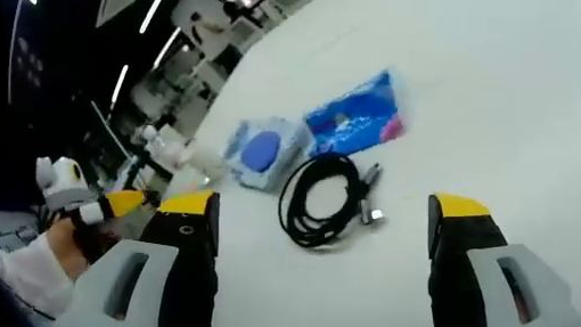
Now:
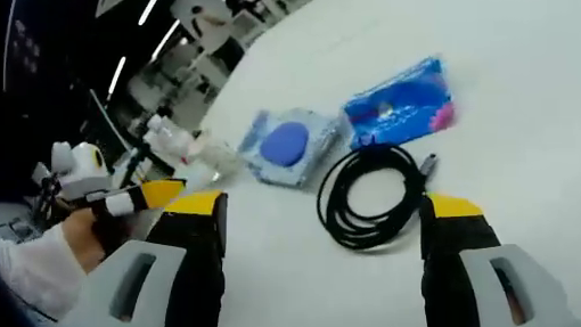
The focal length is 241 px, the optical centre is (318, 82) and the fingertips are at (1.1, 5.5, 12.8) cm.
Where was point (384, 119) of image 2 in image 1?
[341, 129]
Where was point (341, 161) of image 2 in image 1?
[299, 168]
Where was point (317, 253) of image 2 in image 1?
[278, 250]
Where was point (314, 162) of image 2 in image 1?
[281, 169]
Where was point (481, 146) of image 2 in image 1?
[423, 157]
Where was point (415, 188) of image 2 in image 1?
[355, 195]
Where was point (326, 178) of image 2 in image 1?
[287, 183]
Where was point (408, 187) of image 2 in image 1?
[349, 194]
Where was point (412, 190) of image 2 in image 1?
[353, 197]
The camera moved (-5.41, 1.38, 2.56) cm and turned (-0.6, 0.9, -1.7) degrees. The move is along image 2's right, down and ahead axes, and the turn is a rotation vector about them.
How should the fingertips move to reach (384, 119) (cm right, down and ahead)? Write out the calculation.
Match in image 1: (341, 129)
Lens distortion: small
Corrected for the turn = (341, 129) rotated by (0.6, -0.9, 1.7) degrees = (336, 127)
Parallax in x = 336 − 384 = -48 px
Pixels from centre = 336 − 318 = 18 px
Depth = (focal length × move right − pixels from centre × move ahead) / parallax = (241 × (-5.41) − 18 × 2.56) / (-48) = (-1303.81 − 46.08) / (-48) = -1349.89 / (-48) = 28.1 cm
Right of the camera ≈ 7.9 cm
Down from the camera ≈ 4.5 cm
Offset = (right, down, depth) − fingertips = (7.9, 4.5, 28.1) − (1.1, 5.5, 12.8) = (6.8, -1.0, 15.3) cm
Would the fingertips close on that exact spot? no
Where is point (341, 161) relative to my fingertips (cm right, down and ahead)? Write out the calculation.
Match in image 1: (299, 168)
Lens distortion: small
Corrected for the turn = (299, 168) rotated by (0.6, -0.9, 1.7) degrees = (293, 165)
Parallax in x = 293 − 341 = -48 px
Pixels from centre = 293 − 318 = -25 px
Depth = (focal length × move right − pixels from centre × move ahead) / parallax = (241 × (-5.41) − (-25) × 2.56) / (-48) = (-1303.81 − (-64)) / (-48) = -1239.81 / (-48) = 25.8 cm
Right of the camera ≈ 2.5 cm
Down from the camera ≈ 8.8 cm
Offset = (right, down, depth) − fingertips = (2.5, 8.8, 25.8) − (1.1, 5.5, 12.8) = (1.4, 3.3, 13.0) cm
Would the fingertips close on that exact spot? no
